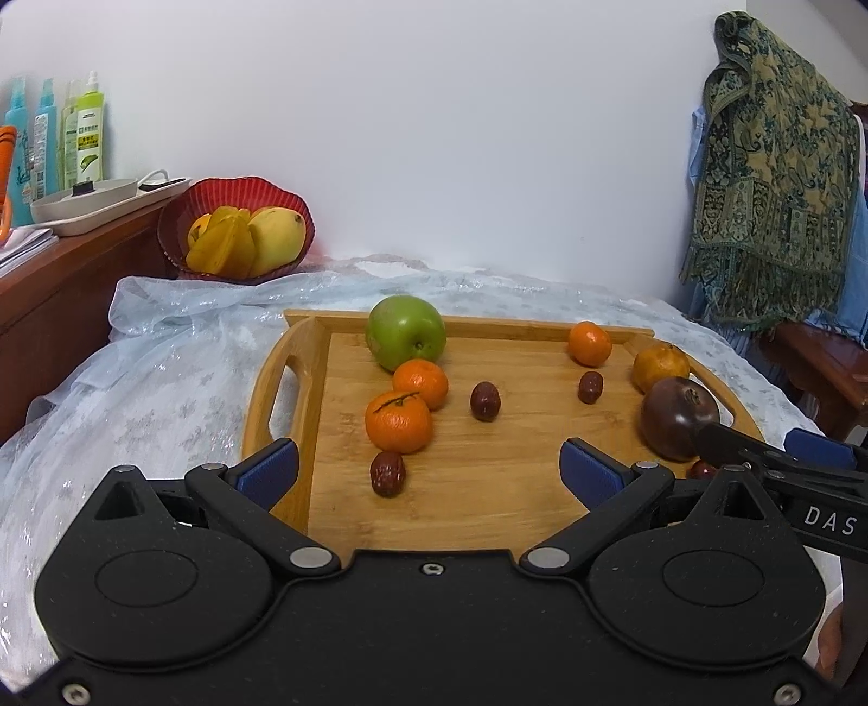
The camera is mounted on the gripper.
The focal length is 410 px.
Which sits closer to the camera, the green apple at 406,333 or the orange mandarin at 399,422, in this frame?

orange mandarin

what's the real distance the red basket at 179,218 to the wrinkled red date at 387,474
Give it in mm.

469

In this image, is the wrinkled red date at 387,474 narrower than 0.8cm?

no

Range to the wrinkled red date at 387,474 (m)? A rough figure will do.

0.20

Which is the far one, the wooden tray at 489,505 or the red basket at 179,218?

red basket

